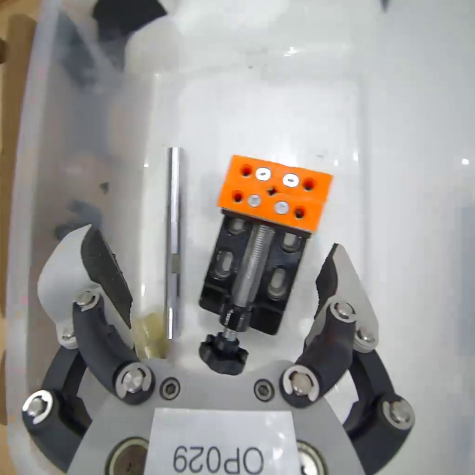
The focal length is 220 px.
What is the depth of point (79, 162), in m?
0.136
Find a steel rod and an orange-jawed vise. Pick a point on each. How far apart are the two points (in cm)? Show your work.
Steel rod: at (173, 244), depth ≈ 17.8 cm
Orange-jawed vise: at (272, 195), depth ≈ 11.9 cm
Gap in the image plane ≈ 7.0 cm
Depth gap = 17.8 - 11.9 = 5.9 cm
Total distance = √(gap in the image plane² + depth gap²) = √(7.0² + 5.9²) = 9.2 cm
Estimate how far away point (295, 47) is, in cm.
17.0
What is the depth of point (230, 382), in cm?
6.0
